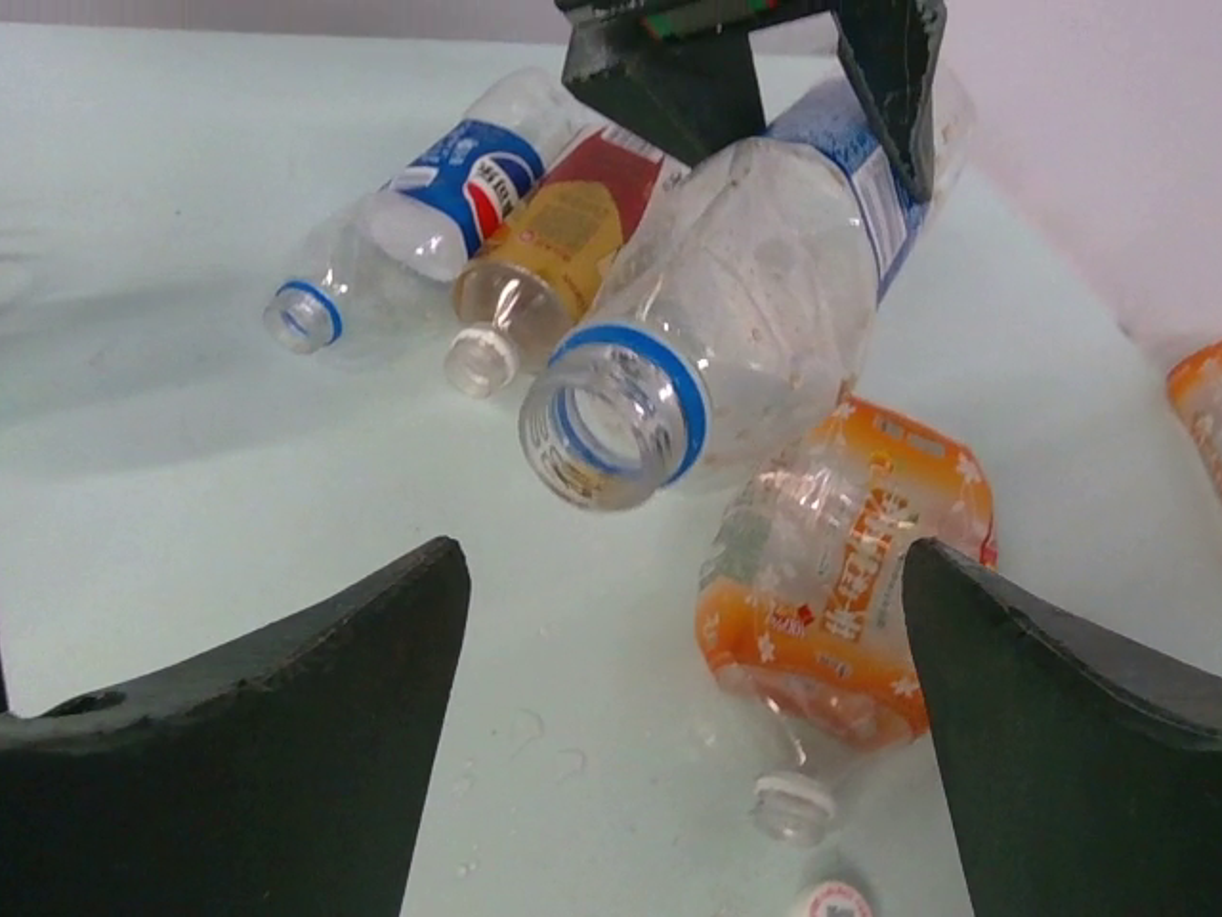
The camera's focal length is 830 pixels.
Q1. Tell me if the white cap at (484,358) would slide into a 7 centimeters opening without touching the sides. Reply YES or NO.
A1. YES

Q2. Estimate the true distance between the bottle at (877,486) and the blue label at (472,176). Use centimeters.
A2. 24.6 centimeters

